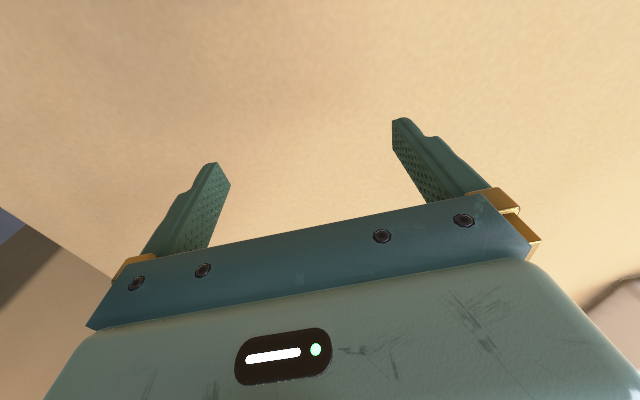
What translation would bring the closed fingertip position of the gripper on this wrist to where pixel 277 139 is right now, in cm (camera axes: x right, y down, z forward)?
(-3.2, -2.9, 7.4)

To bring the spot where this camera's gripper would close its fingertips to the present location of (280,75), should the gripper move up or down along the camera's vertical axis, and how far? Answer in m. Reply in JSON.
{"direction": "up", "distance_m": 0.072}

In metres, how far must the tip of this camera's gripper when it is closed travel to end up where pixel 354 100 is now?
0.088

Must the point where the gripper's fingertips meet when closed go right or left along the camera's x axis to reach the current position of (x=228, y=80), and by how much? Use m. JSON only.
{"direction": "left", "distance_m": 0.065}

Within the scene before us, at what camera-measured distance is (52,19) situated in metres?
0.158

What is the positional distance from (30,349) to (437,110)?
874mm

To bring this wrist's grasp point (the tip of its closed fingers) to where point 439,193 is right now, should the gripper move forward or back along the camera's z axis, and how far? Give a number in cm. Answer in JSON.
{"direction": "back", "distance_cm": 5.8}

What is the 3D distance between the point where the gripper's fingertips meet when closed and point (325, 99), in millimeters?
79

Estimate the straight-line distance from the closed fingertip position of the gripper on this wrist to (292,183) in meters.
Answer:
0.111

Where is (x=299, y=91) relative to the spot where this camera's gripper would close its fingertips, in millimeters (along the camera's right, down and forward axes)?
(-8, -63, 46)

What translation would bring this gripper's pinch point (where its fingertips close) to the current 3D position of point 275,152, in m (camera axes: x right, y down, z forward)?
(-0.035, -0.019, 0.083)

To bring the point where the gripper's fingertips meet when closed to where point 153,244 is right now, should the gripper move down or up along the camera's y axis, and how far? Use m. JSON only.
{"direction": "down", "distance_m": 0.048}

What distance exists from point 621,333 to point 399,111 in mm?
679

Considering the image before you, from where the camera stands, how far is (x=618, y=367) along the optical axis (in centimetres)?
3.4

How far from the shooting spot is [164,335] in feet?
0.171

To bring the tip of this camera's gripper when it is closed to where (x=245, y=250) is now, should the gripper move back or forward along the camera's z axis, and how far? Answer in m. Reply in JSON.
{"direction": "back", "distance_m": 0.082}

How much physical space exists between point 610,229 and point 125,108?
62.8cm

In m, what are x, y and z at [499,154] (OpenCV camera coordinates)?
(0.192, -0.049, 0.248)

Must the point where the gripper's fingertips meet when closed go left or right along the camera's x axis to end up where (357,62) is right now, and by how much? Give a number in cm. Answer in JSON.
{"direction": "right", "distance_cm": 3.9}

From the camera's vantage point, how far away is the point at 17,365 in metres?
0.470
